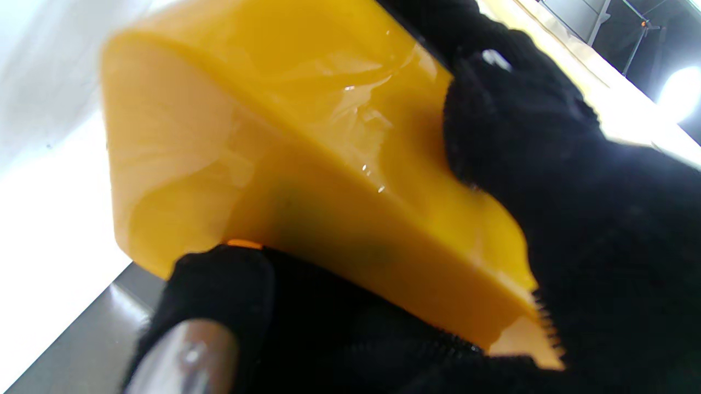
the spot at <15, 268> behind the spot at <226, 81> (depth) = 18.7 cm
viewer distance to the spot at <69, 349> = 42.4 cm
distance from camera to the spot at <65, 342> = 42.6 cm
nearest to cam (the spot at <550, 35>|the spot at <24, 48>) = the spot at <24, 48>
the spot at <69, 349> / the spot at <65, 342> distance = 1.2 cm
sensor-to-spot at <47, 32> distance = 15.2 cm
